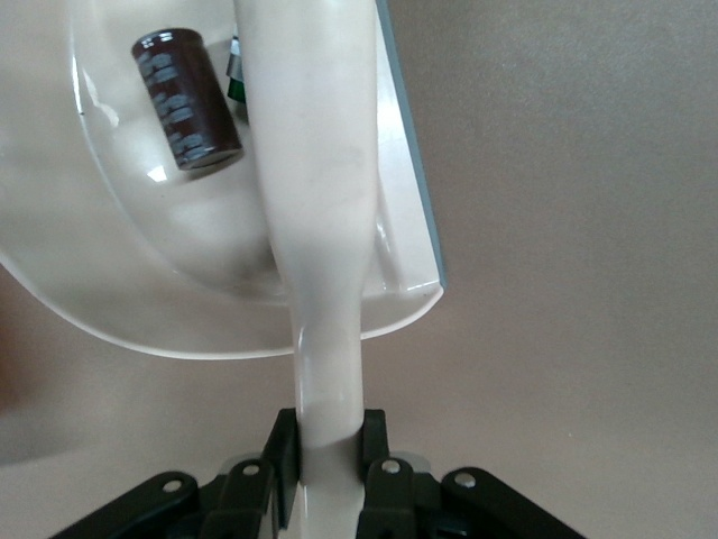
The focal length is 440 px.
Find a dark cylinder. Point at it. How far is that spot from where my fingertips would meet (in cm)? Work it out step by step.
Where the fingertips would meet: pixel (333, 429), depth: about 16.4 cm
Dark cylinder: pixel (185, 101), depth: about 18.0 cm
Ahead = object depth - fingertip depth = 18.0 - 16.4 = 1.6 cm
Right of the fingertips: about -6.3 cm
Down from the fingertips: about -13.0 cm
Total distance = sqrt(ahead^2 + right^2 + down^2) = sqrt(1.6^2 + (-6.3)^2 + (-13.0)^2) = 14.5 cm
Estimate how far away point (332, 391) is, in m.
0.139
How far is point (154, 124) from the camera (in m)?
0.209
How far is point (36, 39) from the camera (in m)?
0.195
